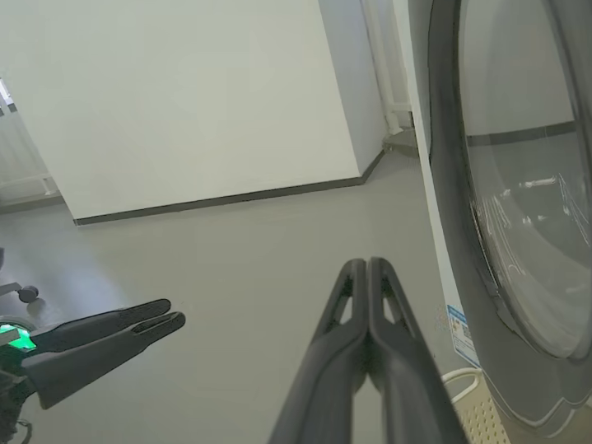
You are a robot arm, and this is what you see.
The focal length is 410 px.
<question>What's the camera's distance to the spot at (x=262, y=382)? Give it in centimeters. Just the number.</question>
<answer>78.5</answer>
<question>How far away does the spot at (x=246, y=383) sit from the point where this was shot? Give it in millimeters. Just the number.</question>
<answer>794</answer>
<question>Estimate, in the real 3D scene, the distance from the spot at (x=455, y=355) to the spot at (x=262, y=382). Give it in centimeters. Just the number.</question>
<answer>36.3</answer>
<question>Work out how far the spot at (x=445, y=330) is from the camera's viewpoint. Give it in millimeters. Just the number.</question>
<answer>743</answer>
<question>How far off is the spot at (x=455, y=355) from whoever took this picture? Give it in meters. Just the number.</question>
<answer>0.682</answer>
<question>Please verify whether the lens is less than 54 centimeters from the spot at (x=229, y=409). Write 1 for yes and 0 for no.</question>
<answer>0</answer>
